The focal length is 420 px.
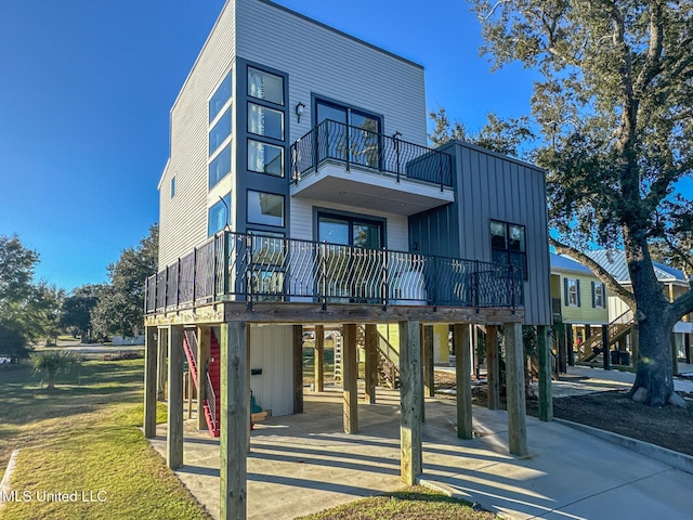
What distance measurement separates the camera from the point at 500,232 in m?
11.0

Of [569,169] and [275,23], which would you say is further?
[569,169]

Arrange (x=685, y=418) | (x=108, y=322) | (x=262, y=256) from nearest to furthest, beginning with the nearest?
(x=262, y=256) → (x=685, y=418) → (x=108, y=322)

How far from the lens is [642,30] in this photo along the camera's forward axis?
15.1m

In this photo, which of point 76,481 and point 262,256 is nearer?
point 76,481

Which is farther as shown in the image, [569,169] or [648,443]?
[569,169]

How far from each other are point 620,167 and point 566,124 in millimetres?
3671

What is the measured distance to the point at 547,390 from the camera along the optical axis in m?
11.0

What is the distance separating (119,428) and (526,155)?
17.5m

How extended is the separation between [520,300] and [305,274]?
5.04 metres

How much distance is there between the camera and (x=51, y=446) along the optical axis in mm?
8547

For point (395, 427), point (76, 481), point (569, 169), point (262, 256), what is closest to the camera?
point (76, 481)

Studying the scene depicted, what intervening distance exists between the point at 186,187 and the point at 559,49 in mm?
14751

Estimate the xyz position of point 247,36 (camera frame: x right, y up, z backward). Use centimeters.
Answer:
(-229, 516, -971)

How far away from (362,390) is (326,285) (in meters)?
10.1

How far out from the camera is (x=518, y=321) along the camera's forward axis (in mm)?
8547

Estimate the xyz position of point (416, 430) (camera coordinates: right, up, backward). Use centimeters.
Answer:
(112, -272, -672)

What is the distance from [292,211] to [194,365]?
4631 millimetres

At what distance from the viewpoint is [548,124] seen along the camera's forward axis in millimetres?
17500

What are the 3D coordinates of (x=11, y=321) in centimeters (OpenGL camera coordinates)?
(-2054, -375, -2577)

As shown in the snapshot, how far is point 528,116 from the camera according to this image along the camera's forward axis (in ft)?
60.2

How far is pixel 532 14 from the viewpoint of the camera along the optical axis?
16.5 metres

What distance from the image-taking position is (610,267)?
32.0 m
